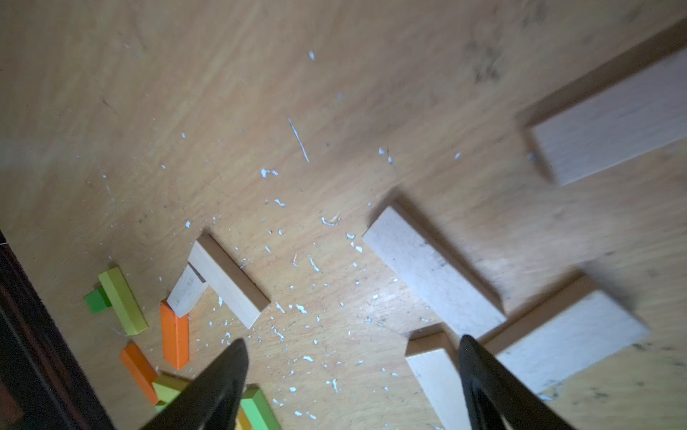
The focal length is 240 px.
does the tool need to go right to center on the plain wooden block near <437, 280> yes
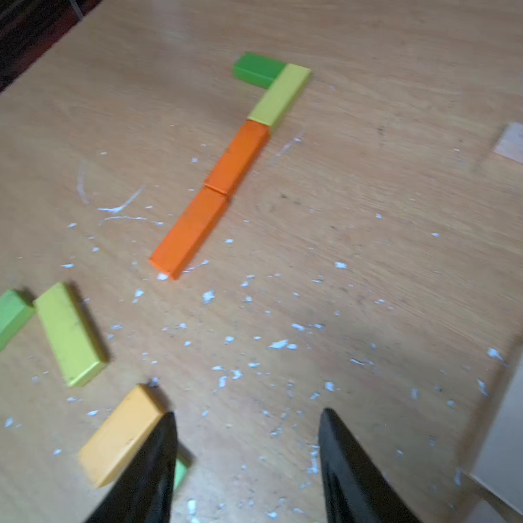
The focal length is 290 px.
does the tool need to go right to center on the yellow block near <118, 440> no
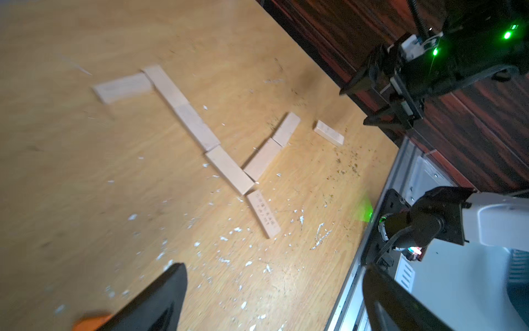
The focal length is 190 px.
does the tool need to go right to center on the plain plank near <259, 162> no
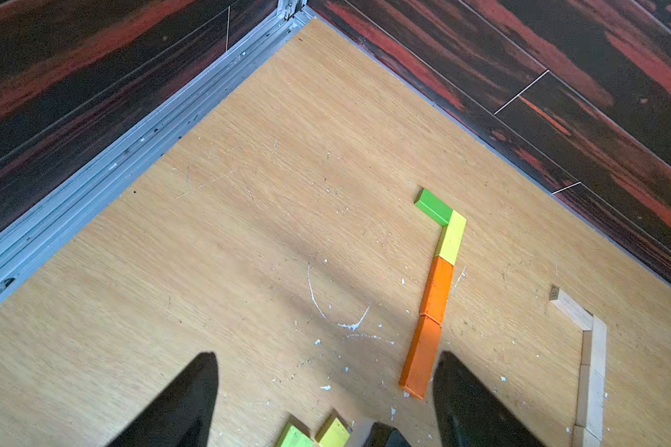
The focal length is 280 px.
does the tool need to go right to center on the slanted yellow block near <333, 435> yes
